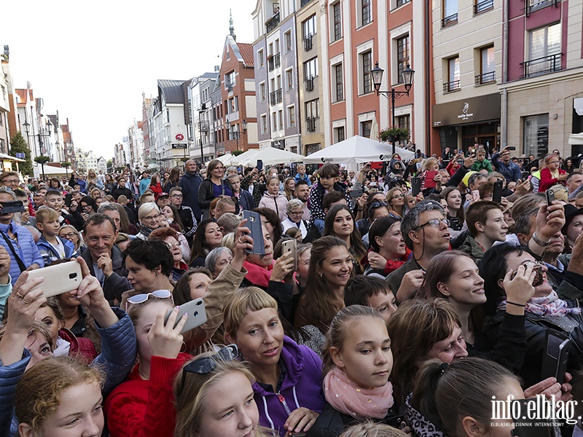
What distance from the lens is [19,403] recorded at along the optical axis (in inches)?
69.7

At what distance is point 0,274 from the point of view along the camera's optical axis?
295 centimetres

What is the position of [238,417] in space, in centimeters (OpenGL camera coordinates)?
(-23, -88, -192)

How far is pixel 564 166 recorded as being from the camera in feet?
45.6

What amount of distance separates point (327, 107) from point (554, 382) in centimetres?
2873

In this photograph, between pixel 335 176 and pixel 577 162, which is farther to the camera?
pixel 577 162

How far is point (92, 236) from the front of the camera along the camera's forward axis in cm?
466

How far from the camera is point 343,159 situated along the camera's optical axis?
499 inches

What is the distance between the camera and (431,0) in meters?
20.3

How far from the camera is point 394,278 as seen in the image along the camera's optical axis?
13.1 feet

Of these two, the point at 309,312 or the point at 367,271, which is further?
the point at 367,271

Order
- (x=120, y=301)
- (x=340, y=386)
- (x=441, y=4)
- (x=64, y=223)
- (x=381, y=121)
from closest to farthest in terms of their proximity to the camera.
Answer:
(x=340, y=386) → (x=120, y=301) → (x=64, y=223) → (x=441, y=4) → (x=381, y=121)

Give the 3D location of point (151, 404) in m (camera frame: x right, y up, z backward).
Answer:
(-0.63, -0.84, -1.96)

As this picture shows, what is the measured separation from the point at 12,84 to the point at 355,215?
65.2 m

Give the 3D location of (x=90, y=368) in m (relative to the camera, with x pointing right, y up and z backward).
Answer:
(-0.92, -0.69, -1.98)

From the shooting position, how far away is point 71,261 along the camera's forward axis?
238 cm

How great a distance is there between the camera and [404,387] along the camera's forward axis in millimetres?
2505

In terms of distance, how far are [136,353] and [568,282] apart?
3115 mm

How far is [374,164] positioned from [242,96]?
96.8ft

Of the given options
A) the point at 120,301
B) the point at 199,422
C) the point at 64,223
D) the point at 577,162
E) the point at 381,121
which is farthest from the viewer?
the point at 381,121

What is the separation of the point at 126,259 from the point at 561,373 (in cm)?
321

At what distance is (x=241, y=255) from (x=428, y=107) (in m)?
20.0

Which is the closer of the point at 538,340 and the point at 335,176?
the point at 538,340
